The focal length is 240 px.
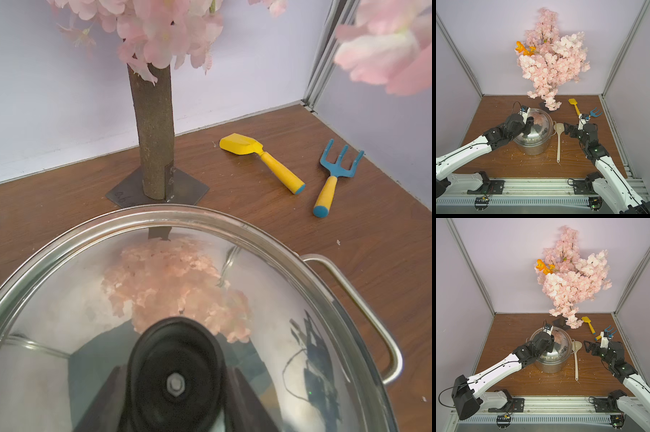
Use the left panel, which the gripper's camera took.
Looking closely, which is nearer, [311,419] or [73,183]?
[311,419]

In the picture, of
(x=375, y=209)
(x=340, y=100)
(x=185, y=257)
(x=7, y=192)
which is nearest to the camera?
(x=185, y=257)

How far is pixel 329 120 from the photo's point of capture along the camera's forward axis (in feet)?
2.392

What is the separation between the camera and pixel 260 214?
1.523 ft

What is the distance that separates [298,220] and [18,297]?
43.5 centimetres

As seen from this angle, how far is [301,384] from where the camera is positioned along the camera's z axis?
0.164 meters

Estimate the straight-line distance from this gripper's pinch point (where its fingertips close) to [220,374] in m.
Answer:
0.018

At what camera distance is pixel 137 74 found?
0.891ft

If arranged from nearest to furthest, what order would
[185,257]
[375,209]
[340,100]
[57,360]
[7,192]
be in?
1. [57,360]
2. [185,257]
3. [7,192]
4. [375,209]
5. [340,100]

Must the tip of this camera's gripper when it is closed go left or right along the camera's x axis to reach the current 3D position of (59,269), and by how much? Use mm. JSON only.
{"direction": "left", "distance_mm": 107}

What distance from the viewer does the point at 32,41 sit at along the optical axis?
1.116ft

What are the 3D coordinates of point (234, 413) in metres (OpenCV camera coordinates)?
(0.005, 0.054, 0.071)

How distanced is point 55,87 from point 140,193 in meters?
0.228

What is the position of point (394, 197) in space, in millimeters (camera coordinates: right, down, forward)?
(350, -34, 564)

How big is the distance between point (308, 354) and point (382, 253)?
366 mm

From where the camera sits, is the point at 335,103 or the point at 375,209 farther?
the point at 335,103

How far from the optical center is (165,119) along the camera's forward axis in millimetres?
322

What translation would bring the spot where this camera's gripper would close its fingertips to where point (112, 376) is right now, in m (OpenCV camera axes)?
(-0.019, -0.002, -0.014)

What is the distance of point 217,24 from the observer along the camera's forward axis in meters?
0.228

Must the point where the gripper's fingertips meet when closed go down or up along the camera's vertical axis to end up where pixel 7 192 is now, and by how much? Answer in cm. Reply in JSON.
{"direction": "up", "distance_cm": 9.6}

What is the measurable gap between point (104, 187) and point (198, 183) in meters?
0.180

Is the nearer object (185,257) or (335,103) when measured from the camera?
(185,257)

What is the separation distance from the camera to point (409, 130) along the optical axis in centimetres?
59.6

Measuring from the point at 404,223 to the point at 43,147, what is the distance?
71.1 cm

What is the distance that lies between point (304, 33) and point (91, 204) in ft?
1.899

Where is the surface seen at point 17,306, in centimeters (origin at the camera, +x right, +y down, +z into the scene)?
(-14.3, 6.2, 15.0)

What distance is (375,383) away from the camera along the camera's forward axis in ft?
0.546
